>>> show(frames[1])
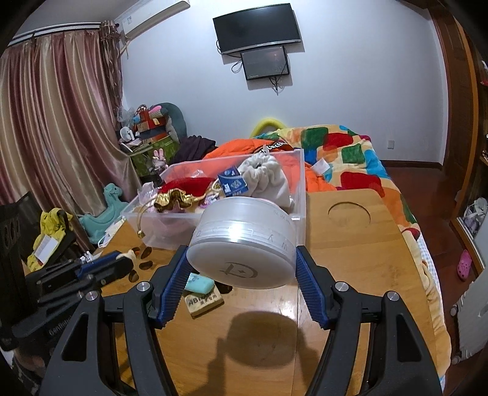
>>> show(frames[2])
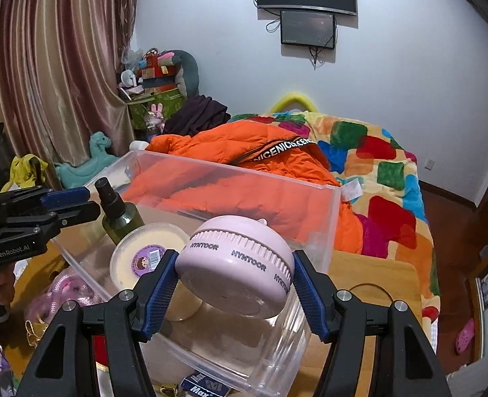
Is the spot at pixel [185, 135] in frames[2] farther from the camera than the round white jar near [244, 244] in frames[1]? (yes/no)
Yes.
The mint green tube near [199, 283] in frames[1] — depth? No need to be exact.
About 19 centimetres.
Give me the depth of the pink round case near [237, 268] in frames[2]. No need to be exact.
About 8 centimetres.
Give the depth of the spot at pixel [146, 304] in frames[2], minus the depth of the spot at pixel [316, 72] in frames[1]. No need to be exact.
-121 centimetres.
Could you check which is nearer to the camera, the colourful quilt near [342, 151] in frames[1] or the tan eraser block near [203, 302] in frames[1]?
The tan eraser block.
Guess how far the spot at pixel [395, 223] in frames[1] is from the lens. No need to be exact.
About 21 centimetres.
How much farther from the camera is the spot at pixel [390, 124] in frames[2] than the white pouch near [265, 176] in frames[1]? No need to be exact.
104 centimetres.
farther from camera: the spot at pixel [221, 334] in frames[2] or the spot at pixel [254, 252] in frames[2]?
The spot at pixel [221, 334] in frames[2].
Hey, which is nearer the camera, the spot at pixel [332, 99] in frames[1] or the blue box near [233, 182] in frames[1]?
The blue box near [233, 182] in frames[1].
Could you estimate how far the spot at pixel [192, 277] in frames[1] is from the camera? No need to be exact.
About 19 centimetres.
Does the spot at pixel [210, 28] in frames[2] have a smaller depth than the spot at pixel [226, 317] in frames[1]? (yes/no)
No.
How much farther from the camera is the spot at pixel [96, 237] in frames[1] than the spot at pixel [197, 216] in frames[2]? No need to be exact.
109 centimetres.
